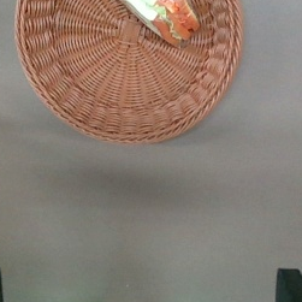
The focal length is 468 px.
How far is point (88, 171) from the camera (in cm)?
70.3
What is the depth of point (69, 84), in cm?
65.1
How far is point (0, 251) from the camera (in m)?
0.743
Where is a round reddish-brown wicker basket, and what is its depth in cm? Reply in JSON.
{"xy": [65, 66], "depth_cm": 65.0}
